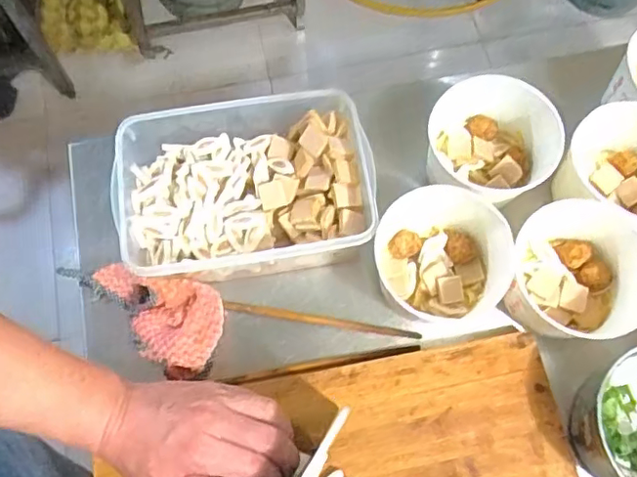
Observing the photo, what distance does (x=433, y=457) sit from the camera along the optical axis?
49.8 cm

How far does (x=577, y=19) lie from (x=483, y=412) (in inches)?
54.64

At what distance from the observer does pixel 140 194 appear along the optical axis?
529 mm

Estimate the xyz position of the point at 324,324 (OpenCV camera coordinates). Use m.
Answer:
(0.006, 0.082, 0.560)

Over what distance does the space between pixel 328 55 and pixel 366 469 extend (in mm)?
1430

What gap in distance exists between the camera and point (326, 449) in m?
0.506

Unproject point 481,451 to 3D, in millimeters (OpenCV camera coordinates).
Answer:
(139, 182, 498)

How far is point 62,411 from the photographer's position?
16.57 inches

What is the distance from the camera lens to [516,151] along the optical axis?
57.5 cm

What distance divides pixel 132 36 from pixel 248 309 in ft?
4.336

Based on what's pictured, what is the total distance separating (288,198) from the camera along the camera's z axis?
1.850 ft

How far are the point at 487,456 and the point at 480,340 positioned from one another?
10.0 cm

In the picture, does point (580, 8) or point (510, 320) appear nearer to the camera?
point (510, 320)

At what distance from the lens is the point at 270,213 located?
1.829 feet

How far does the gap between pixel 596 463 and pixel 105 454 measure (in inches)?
16.10

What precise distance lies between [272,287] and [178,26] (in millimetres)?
1256

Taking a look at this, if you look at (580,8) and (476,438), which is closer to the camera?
(476,438)

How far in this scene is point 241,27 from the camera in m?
1.643

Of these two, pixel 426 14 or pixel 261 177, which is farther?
pixel 426 14

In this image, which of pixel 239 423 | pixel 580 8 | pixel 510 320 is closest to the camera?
pixel 239 423

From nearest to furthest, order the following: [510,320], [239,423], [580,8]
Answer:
[239,423]
[510,320]
[580,8]

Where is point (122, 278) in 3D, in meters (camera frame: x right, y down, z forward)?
(-0.188, 0.038, 0.559)

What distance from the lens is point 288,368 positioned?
541 millimetres
